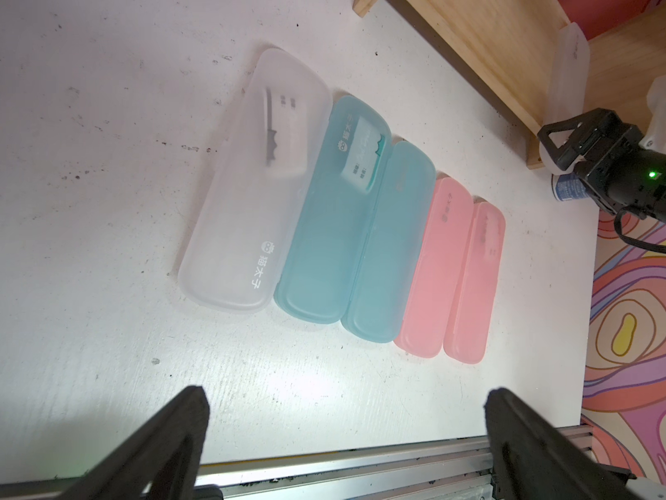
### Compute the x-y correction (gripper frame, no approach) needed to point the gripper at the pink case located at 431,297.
Right: 10.0 centimetres, down: 13.0 centimetres.

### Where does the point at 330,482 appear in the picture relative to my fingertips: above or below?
Below.

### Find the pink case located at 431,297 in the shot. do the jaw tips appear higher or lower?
Lower.

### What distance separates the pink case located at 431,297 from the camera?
About 36.1 centimetres.

